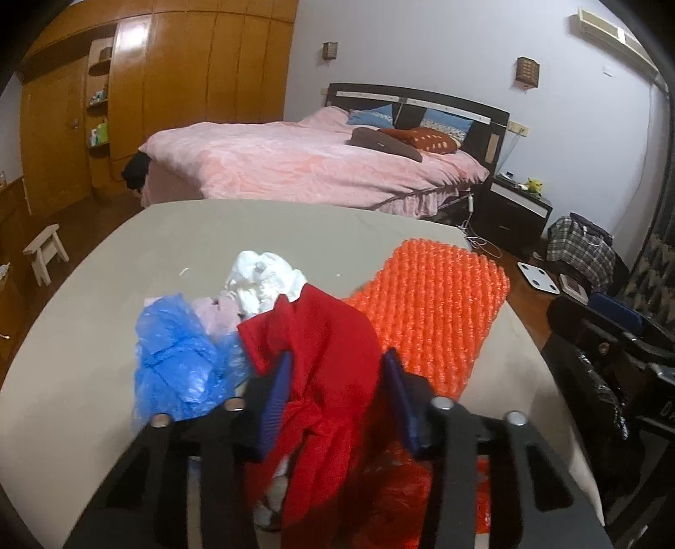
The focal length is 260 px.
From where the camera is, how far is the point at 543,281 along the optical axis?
1.308 m

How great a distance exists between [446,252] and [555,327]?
0.103 meters

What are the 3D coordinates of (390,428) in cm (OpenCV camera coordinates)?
(2.3, 6.2, 10.0)

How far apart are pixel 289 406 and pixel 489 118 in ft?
7.611

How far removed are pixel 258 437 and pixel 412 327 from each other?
11.1cm

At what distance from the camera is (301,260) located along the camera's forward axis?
276 millimetres

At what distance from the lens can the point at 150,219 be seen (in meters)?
0.329

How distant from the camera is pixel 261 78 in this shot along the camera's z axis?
2346 mm

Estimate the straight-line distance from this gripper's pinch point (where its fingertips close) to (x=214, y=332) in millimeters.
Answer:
81

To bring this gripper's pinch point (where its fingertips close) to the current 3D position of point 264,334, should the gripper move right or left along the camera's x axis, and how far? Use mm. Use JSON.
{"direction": "left", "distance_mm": 37}

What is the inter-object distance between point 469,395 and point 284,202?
0.372 meters

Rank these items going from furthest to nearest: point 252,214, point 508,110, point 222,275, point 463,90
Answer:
point 463,90, point 508,110, point 252,214, point 222,275

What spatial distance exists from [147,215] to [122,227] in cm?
5.2

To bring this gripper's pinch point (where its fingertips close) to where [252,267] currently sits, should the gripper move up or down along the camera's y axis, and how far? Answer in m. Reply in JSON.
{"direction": "up", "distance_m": 0.051}

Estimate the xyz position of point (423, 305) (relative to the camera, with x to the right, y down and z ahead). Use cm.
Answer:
(5.4, 1.1, 15.7)

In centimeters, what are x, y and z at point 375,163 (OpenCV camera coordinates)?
(12.5, -40.7, 77.1)

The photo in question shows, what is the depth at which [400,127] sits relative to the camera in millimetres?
1934

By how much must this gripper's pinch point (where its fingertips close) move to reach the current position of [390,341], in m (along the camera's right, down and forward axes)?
(0.030, -0.004, 0.013)

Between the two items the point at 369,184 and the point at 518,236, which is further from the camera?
the point at 518,236

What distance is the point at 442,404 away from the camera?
74 millimetres

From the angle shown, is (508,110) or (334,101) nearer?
(508,110)

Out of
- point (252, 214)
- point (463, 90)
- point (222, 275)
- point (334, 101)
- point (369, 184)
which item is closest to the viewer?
point (222, 275)

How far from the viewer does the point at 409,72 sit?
1713 mm

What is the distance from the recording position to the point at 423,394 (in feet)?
0.270

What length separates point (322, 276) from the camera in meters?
0.258

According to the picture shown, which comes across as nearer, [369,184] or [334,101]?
[369,184]

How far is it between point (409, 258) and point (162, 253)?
0.906 ft
